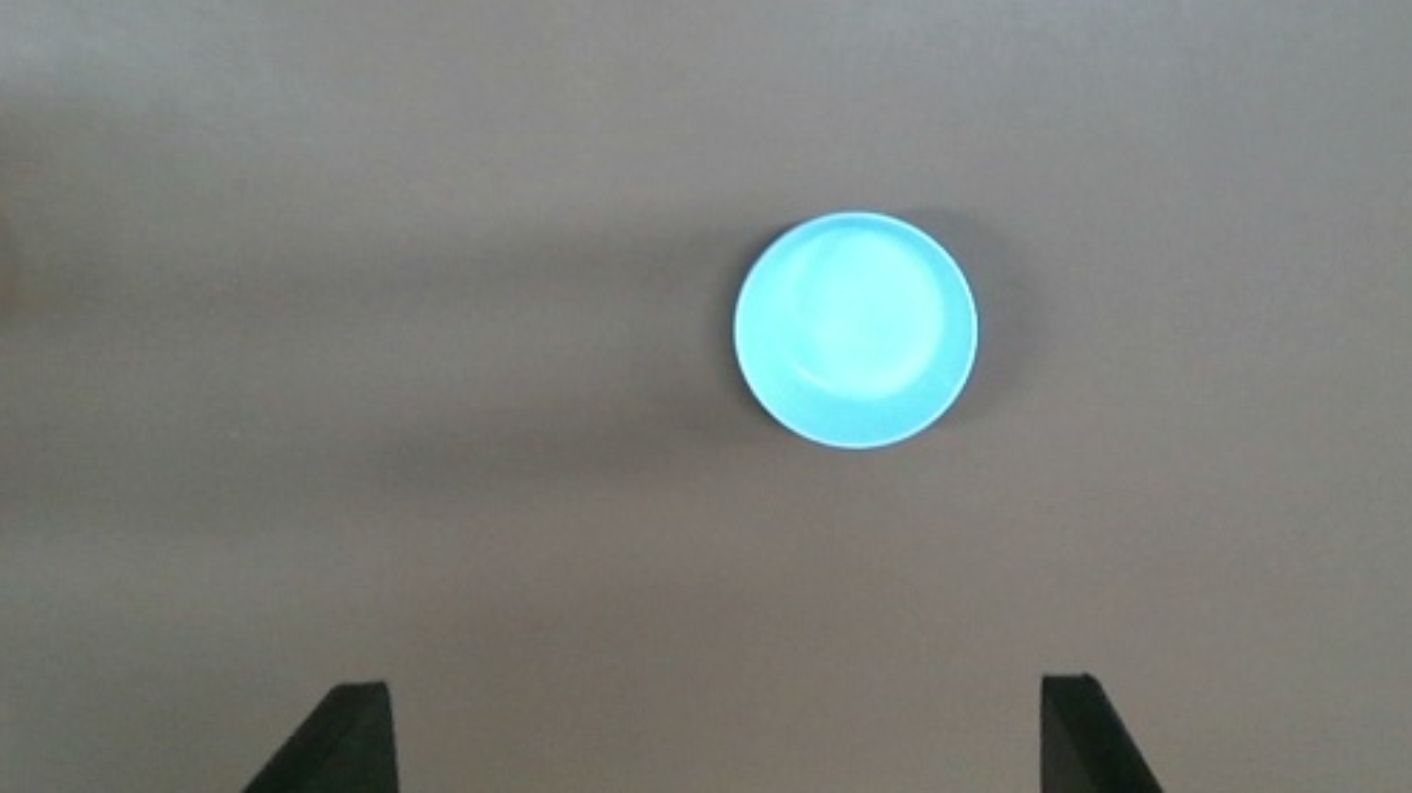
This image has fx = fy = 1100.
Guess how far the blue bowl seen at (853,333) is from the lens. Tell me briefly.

The blue bowl seen at (853,333) sits 58.3 cm from the camera.

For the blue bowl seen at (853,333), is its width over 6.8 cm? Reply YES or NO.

YES.

